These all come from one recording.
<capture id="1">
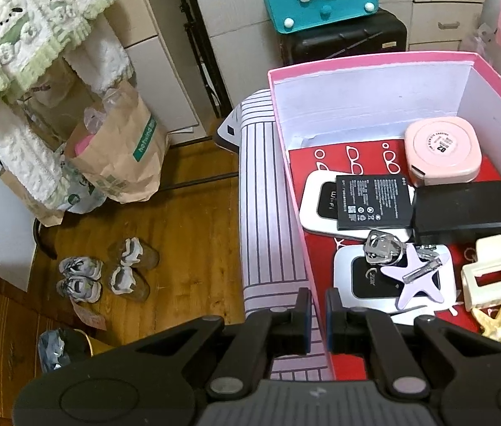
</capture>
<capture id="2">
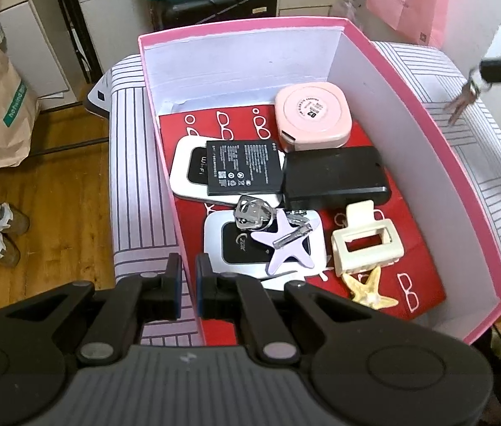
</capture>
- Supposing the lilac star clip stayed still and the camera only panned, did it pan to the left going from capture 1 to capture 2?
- No.
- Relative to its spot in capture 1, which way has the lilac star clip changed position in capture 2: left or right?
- Left.
